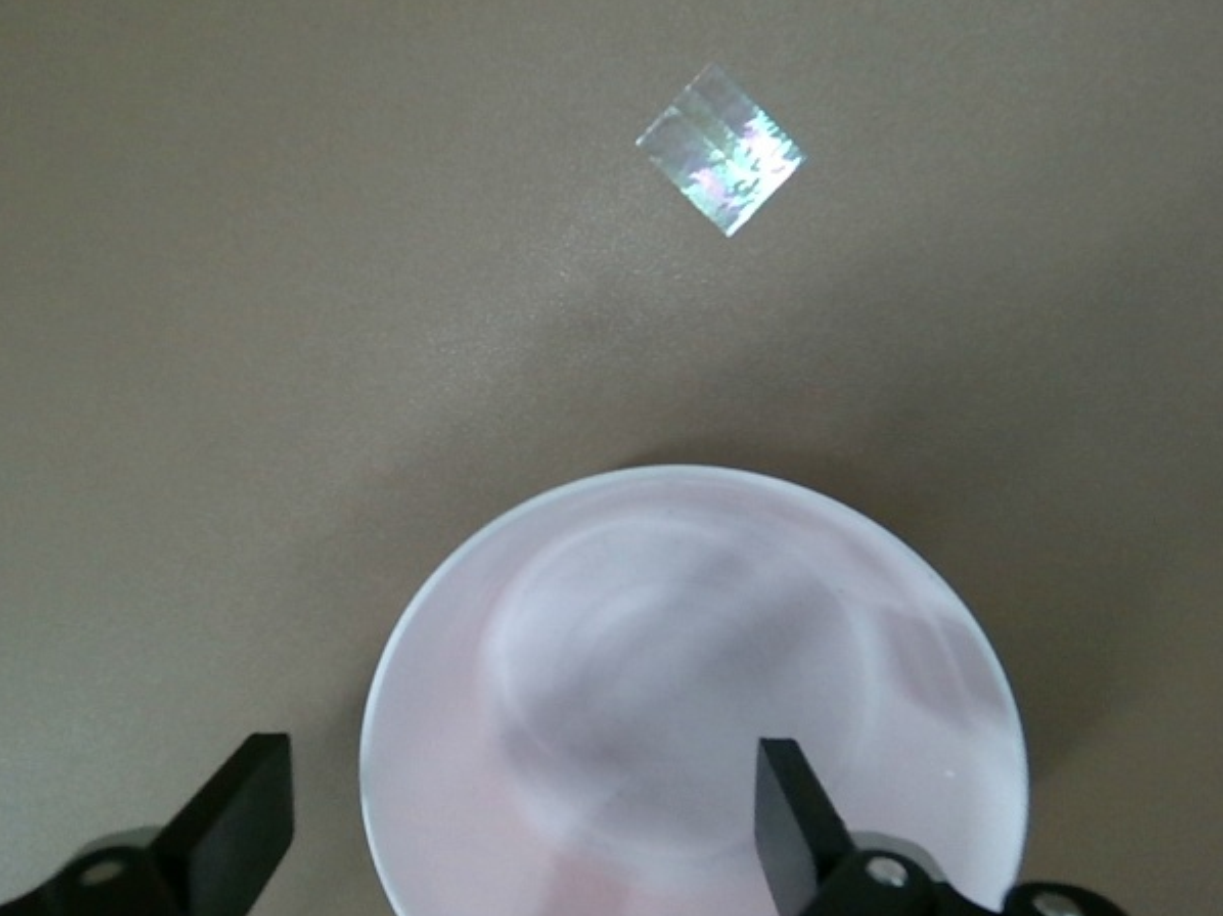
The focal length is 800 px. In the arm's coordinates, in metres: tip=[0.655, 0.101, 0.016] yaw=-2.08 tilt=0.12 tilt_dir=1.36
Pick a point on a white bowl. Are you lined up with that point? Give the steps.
White bowl: pixel (585, 675)
Where the gripper would land: (542, 710)
Error right in the image ≈ 0.010 m
Error up in the image ≈ 0.008 m
Image right, in the arm's axes = (cos(yaw), sin(yaw)) = (cos(-2.08), sin(-2.08)) = (-0.487, -0.873)
Image up, in the arm's axes = (-sin(yaw), cos(yaw)) = (0.873, -0.487)
Move = error right × image right + error up × image up = 0.010 × (-0.487, -0.873) + 0.008 × (0.873, -0.487) = (0.002, -0.013) m
New position = tip + move = (0.655, 0.101) + (0.002, -0.013) = (0.657, 0.088) m
Distance to move = √(0.002² + (-0.013)²) = 0.013 m
Lined up (within 0.02 m)? 0.013 < 0.02, so yes
